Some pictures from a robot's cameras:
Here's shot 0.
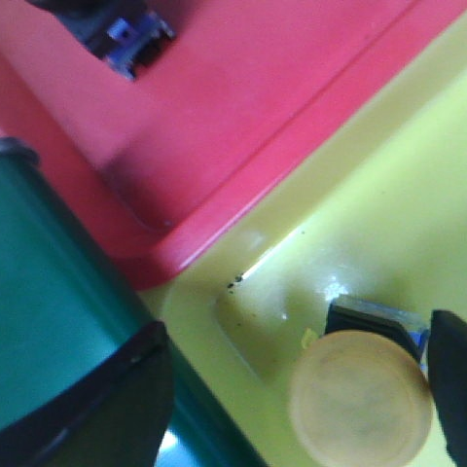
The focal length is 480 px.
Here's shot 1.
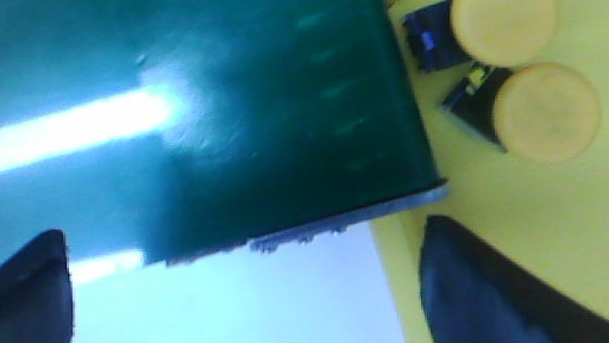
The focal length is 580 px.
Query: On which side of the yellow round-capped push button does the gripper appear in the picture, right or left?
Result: left
